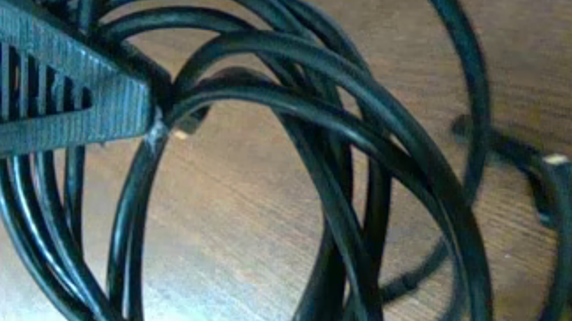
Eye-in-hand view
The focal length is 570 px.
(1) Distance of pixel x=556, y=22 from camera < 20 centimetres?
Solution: No
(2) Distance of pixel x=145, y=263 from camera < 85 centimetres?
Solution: Yes
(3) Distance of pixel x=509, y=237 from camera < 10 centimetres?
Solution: No
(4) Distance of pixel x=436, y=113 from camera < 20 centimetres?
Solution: No
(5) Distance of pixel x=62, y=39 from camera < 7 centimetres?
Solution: No
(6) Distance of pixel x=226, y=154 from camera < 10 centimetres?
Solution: No
